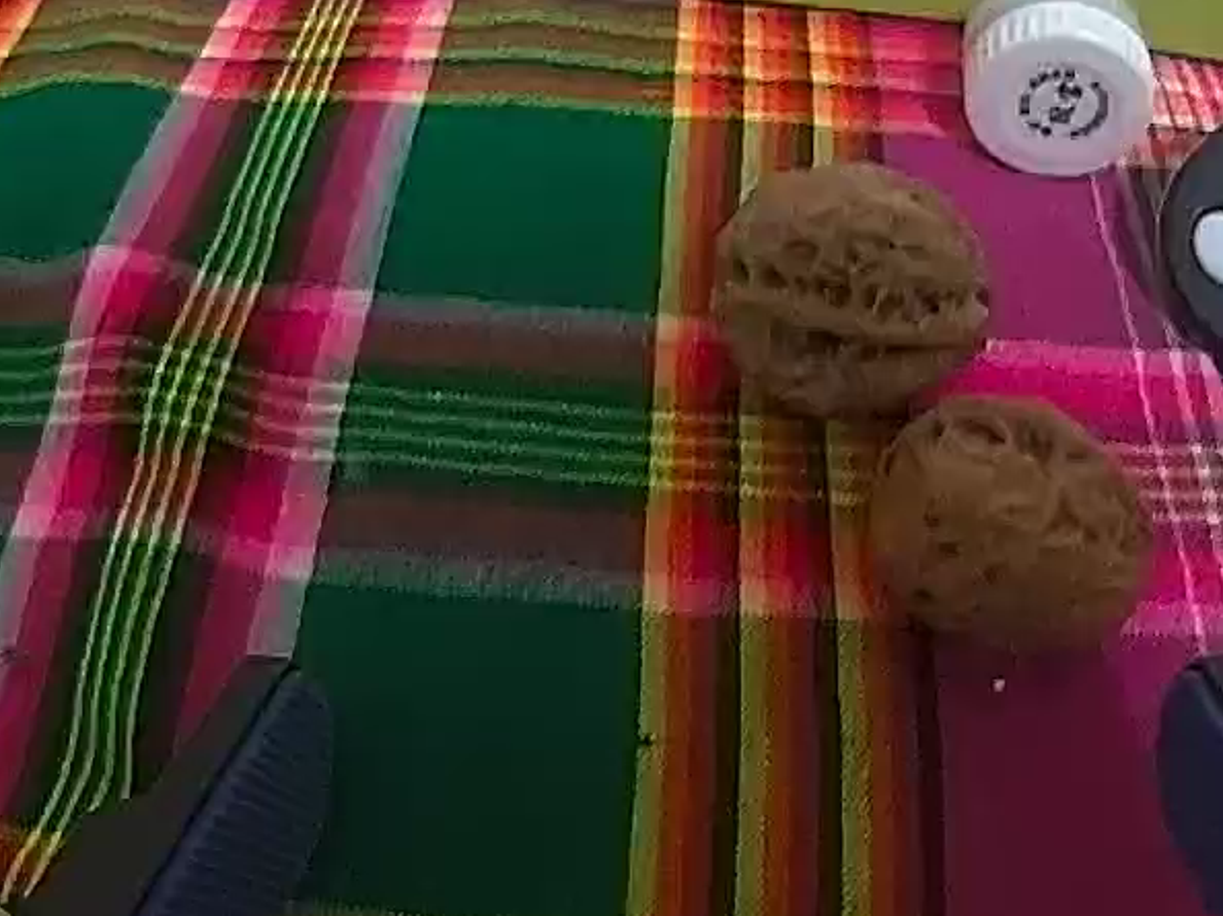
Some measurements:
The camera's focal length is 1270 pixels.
After mirroring the image top-to-bottom, is the plaid cloth at (106, 225) on the left or right side? -> left
Does the walnut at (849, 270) lie within pixel columns width / 2 to width? -> yes
